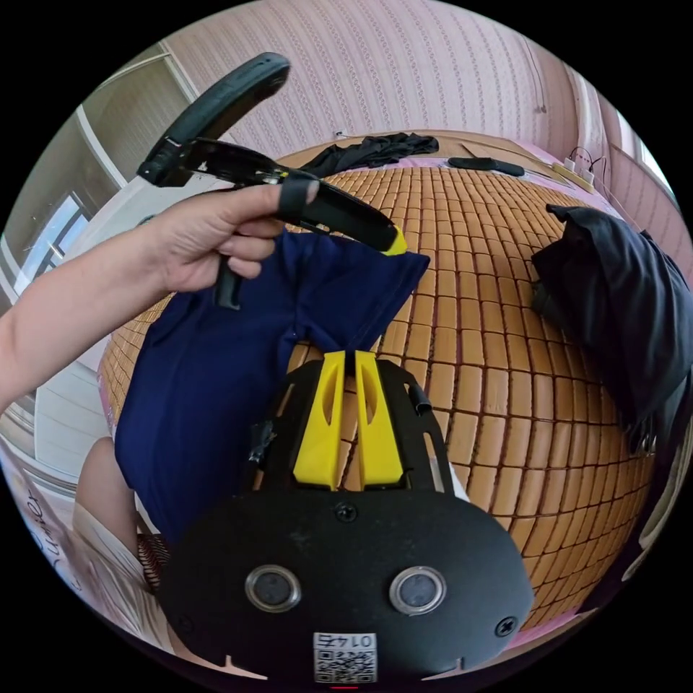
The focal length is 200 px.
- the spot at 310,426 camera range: 74mm
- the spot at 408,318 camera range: 182mm
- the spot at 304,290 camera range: 232mm
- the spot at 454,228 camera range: 225mm
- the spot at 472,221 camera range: 224mm
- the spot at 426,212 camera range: 254mm
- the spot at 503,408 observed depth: 124mm
